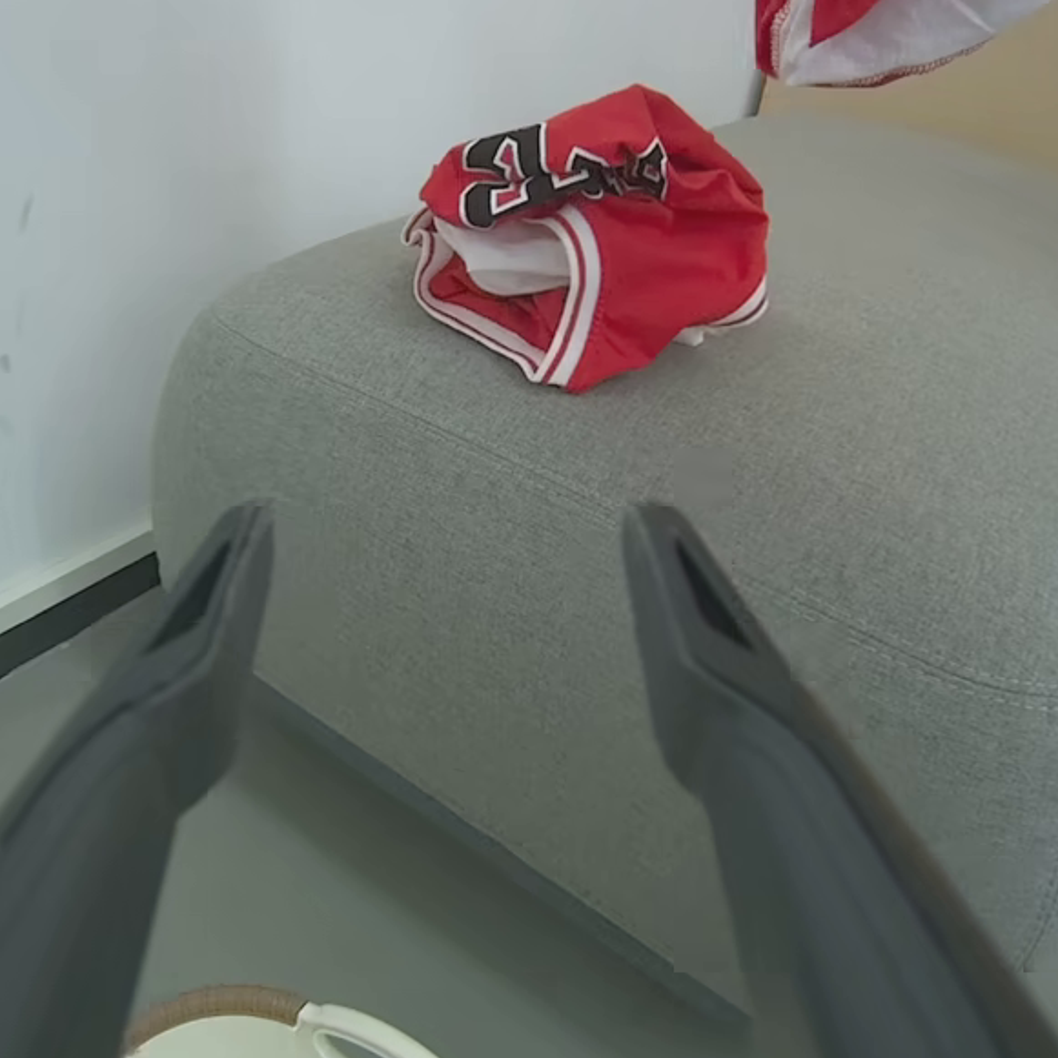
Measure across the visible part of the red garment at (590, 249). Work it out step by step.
Real span ≈ 12.4 cm
Edges: (548, 122), (630, 368)
Span in pixels = √((630 - 548)² + (368 - 122)²) = 259 px
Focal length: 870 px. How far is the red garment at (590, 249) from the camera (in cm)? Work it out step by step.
Depth = focal length × real span / span in pixels = 870 × 12.4 / 259 = 41.7 cm
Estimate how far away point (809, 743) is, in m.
0.078
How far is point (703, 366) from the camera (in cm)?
46.1
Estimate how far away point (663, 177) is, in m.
0.410
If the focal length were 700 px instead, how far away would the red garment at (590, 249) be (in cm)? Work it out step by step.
Depth = focal length × real span / span in pixels = 700 × 12.4 / 259 = 33.5 cm
